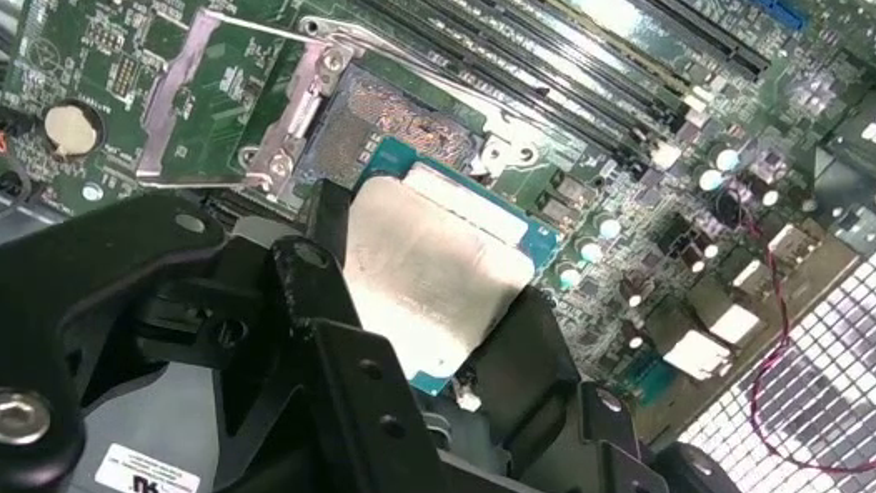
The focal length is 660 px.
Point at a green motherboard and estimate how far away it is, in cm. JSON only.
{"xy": [640, 70], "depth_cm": 24.1}
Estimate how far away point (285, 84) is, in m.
0.251
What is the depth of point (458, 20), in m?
0.234
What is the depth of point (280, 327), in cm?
10.2
